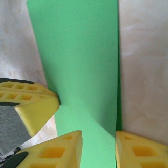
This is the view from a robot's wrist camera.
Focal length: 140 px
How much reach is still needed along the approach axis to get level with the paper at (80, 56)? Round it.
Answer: 3 cm.
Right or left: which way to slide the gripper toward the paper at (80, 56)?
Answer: Going by the photo, left.
